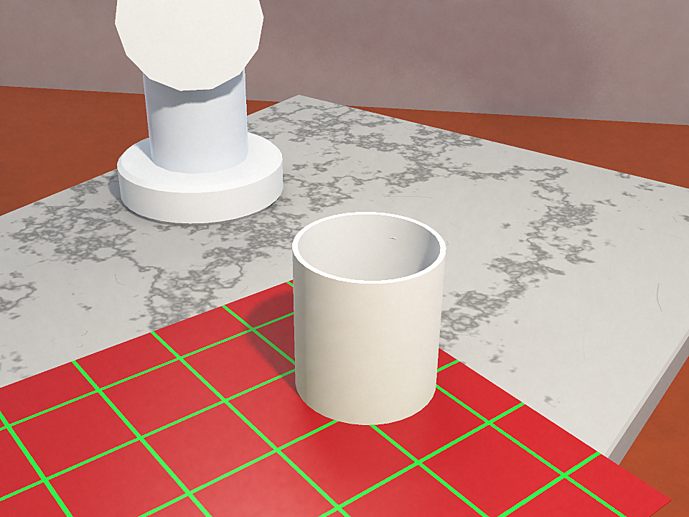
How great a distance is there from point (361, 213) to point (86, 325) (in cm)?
20.4

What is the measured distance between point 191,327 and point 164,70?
20.5 centimetres

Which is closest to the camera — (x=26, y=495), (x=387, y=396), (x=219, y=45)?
(x=26, y=495)

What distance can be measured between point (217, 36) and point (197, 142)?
0.093 m

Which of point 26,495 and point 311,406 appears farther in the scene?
point 311,406

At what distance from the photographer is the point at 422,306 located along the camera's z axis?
18.37 inches

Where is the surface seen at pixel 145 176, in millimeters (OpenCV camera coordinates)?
(-162, -67, 711)

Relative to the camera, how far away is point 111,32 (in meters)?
3.772

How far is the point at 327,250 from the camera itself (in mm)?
523

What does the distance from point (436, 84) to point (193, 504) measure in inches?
132.83

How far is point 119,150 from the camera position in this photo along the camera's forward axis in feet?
10.803

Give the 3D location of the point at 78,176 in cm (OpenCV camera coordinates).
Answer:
(-93.6, -28.9, 307.5)

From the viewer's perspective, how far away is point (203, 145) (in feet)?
2.318

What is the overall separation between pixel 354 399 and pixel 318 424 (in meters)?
0.026

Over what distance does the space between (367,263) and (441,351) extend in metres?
0.076

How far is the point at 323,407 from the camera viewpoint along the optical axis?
49.6cm

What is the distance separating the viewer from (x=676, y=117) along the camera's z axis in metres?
3.584

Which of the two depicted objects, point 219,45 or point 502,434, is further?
point 219,45

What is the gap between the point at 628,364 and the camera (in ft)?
1.792

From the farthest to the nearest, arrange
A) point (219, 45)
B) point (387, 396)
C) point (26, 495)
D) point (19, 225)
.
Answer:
point (19, 225)
point (219, 45)
point (387, 396)
point (26, 495)

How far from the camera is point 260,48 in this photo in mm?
3707

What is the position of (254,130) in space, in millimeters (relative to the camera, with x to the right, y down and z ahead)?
(-93, -133, 906)
